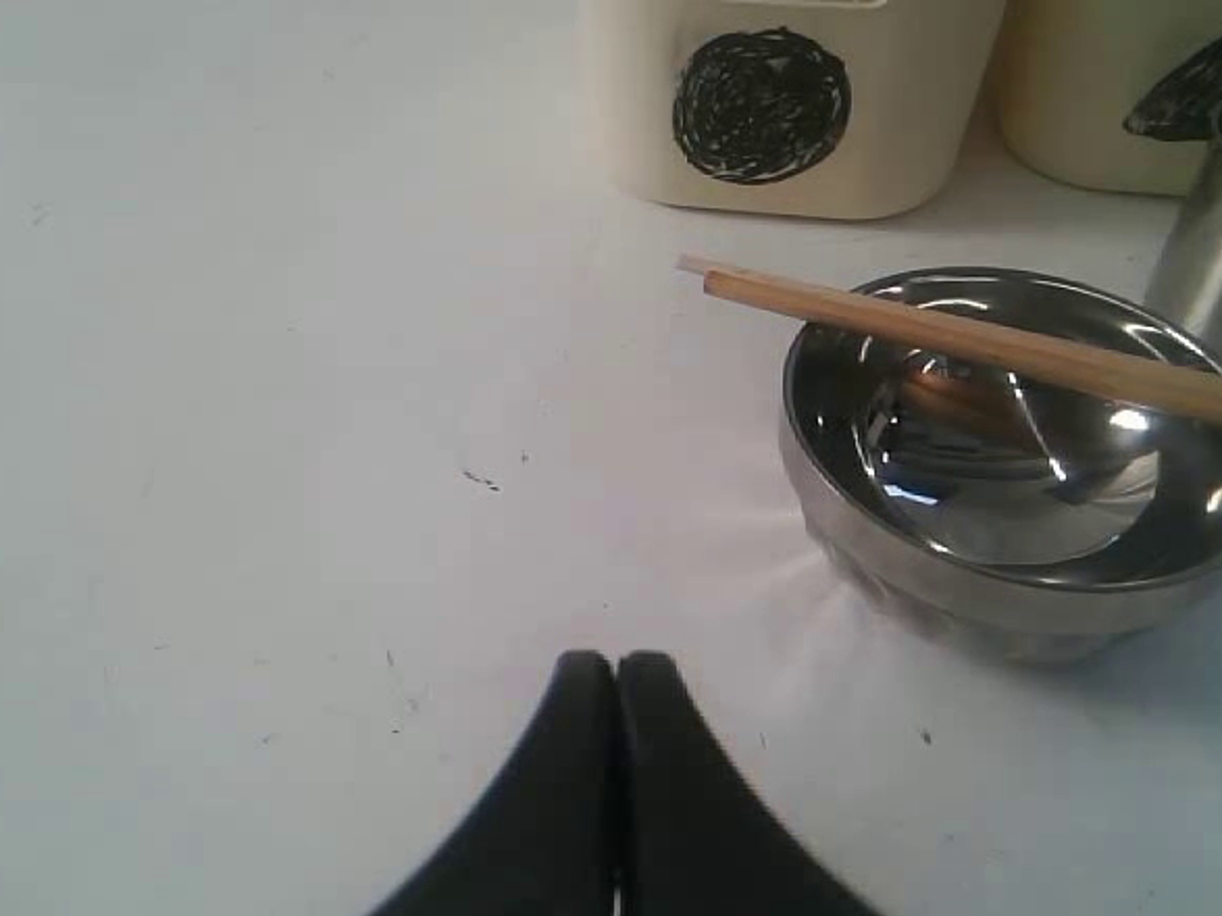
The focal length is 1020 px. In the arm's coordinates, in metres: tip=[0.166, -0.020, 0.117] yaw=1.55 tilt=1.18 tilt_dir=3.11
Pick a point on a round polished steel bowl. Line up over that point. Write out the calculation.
Round polished steel bowl: at (1027, 519)
Where the gripper would land: below the image
Offset right in the image: about 0.114 m
Offset up in the image: about 0.120 m
Image right, in the arm's axes = (cos(yaw), sin(yaw)) = (cos(1.55), sin(1.55)) = (0.021, 1.000)
Image up, in the arm's axes = (-sin(yaw), cos(yaw)) = (-1.000, 0.021)
Move = offset right * image right + offset up * image up = 0.114 * (0.021, 1.000) + 0.120 * (-1.000, 0.021) = (-0.118, 0.117) m
New position = tip + move = (0.166, -0.020) + (-0.118, 0.117) = (0.048, 0.097) m
Distance to move = sqrt((-0.118)^2 + 0.117^2) = 0.166 m
Already lined up (within 0.02 m)? 0.166 >= 0.02, so no
